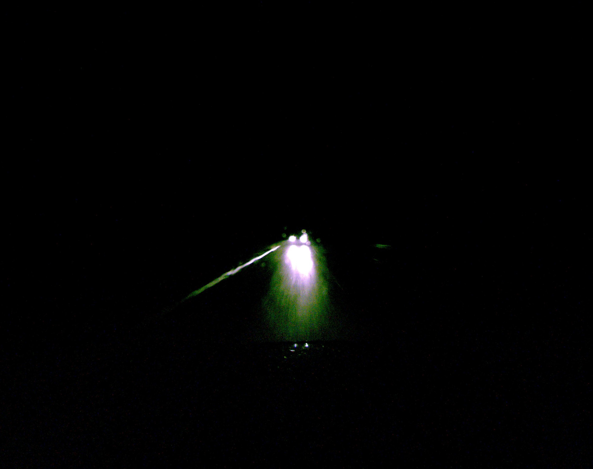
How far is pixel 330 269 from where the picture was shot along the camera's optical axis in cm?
950

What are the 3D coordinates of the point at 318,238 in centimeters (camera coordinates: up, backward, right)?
(-41, -4119, 416)

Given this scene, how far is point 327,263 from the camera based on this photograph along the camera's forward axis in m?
11.4

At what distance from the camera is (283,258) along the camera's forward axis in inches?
539

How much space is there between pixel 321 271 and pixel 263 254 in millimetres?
7174

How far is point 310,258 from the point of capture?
45.4 ft

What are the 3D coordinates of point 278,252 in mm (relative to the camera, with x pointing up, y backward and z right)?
(-1359, -18454, -1727)

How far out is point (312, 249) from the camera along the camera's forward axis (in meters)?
20.1

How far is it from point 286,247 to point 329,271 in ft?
47.7

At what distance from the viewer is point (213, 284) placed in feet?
22.0

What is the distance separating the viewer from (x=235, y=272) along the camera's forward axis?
903 centimetres

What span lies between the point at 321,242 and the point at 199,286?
25.1m

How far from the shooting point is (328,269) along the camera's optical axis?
954cm

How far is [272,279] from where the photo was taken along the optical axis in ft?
25.5

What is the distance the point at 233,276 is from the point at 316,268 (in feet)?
12.5

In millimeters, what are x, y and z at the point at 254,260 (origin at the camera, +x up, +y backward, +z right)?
(-1423, -12519, -2592)
